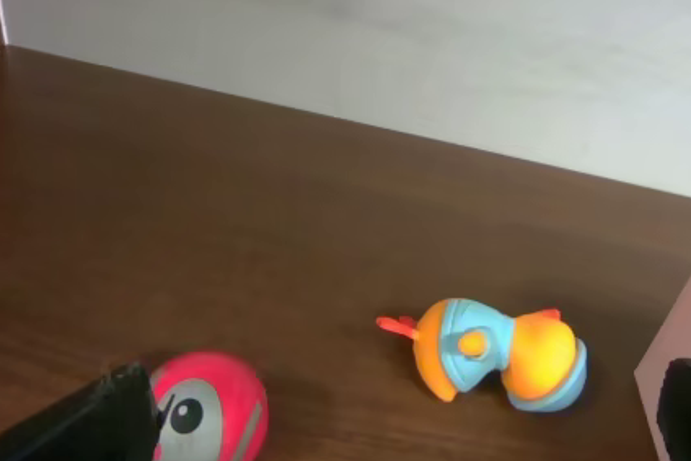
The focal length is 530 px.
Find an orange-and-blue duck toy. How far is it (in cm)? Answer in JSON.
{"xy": [471, 341], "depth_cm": 28.2}
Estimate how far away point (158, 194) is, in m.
0.43
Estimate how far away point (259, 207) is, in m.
0.44
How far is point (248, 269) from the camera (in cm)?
37.2
